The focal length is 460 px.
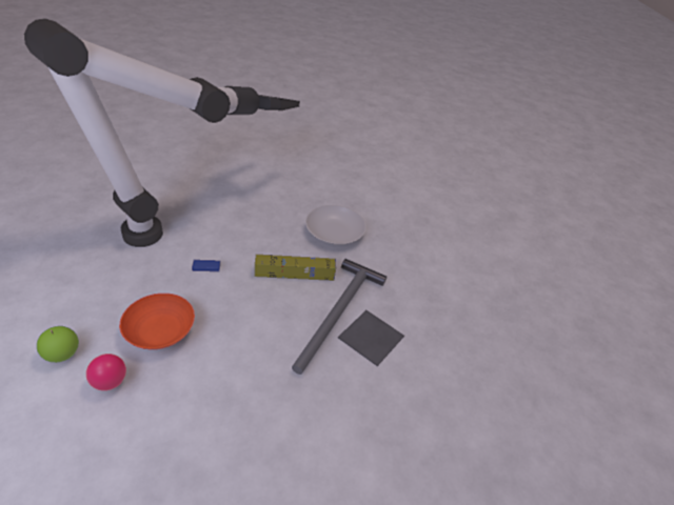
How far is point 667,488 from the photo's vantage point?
800mm

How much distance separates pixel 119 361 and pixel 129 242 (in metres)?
0.363

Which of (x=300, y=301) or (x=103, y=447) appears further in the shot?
(x=300, y=301)

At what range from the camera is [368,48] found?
2.311 m

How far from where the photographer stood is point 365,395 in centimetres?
86.6

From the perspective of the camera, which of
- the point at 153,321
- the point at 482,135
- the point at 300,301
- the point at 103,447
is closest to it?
the point at 103,447

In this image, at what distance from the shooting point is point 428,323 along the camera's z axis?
101.5 cm

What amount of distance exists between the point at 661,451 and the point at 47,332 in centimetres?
114.4

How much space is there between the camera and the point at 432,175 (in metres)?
1.482

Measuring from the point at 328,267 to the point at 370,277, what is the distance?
0.105 meters

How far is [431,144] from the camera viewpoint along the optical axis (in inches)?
64.40

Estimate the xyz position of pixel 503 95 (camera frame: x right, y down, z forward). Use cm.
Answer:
(75.4, -71.1, 206.5)

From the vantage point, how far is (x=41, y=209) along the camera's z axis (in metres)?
1.141

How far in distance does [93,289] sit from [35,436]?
321 mm

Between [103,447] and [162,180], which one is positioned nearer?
[103,447]

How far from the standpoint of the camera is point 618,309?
1119 mm

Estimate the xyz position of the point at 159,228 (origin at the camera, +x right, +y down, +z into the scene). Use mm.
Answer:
(-424, -57, 1093)
